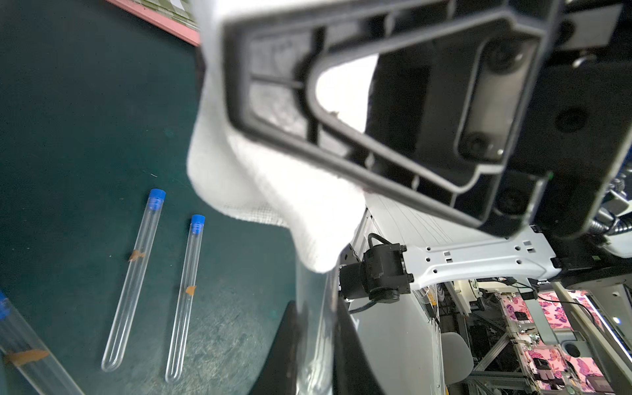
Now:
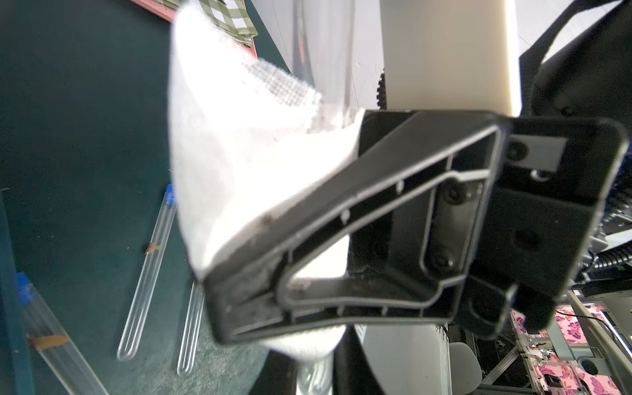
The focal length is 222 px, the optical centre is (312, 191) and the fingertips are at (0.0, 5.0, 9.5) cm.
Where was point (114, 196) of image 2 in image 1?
[93, 203]
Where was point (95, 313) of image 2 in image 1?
[77, 324]
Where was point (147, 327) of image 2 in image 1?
[133, 336]
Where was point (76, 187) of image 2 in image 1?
[52, 196]
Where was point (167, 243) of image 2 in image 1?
[151, 249]
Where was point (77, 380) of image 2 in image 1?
[59, 394]
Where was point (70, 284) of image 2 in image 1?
[48, 296]
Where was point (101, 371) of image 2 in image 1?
[85, 383]
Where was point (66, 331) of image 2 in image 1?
[46, 345]
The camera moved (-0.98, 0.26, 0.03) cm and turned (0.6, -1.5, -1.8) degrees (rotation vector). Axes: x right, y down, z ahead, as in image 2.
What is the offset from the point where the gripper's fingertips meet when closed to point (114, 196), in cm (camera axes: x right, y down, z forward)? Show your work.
In image 1: (93, 203)
Lens distortion: small
Corrected for the turn = (93, 203) rotated by (-0.6, 1.5, 1.8) degrees = (104, 198)
Shift in x = 104 − 114 = -10 px
Pixels from centre = 104 − 312 = -208 px
Depth = (focal length × move right − pixels from centre × move ahead) ÷ shift = (222 × (-0.98) − (-208) × 0.03) ÷ (-10) = (-217.56 − (-6.24)) ÷ (-10) = -211.32 ÷ (-10) = 21.1 cm
Right of the camera ≈ -19.0 cm
Down from the camera ≈ 0.4 cm
Offset = (right, down, depth) − fingertips = (-19.0, 0.4, 21.1) − (0.0, 5.0, 9.5) = (-19.0, -4.6, 11.6) cm
Would the fingertips close on that exact spot? no
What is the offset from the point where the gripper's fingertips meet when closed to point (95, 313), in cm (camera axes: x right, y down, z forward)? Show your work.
In image 1: (77, 324)
Lens distortion: small
Corrected for the turn = (77, 324) rotated by (-0.6, 1.5, 1.8) degrees = (84, 316)
Shift in x = 84 − 95 = -11 px
Pixels from centre = 84 − 312 = -228 px
Depth = (focal length × move right − pixels from centre × move ahead) ÷ shift = (222 × (-0.98) − (-228) × 0.03) ÷ (-11) = (-217.56 − (-6.84)) ÷ (-11) = -210.72 ÷ (-11) = 19.2 cm
Right of the camera ≈ -18.9 cm
Down from the camera ≈ 10.0 cm
Offset = (right, down, depth) − fingertips = (-18.9, 10.0, 19.2) − (0.0, 5.0, 9.5) = (-18.9, 5.0, 9.7) cm
Would the fingertips close on that exact spot? no
